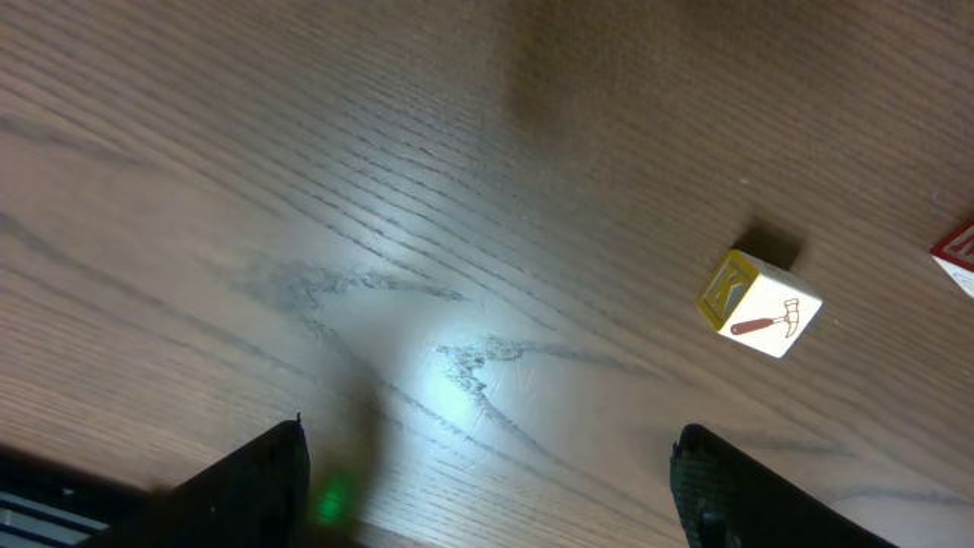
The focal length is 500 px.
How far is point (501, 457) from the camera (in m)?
0.270
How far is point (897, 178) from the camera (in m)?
0.204
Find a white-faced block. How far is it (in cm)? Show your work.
Pixel: (758, 303)
Opposite edges: (739, 342), (776, 268)
Apparent span = sqrt((776 - 739)^2 + (342 - 268)^2) = 83 px
True span: about 3.3 cm
Distance from the camera = focal length * true span / apparent span = 500 * 3.3 / 83 = 19.9 cm
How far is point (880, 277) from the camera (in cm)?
22.1
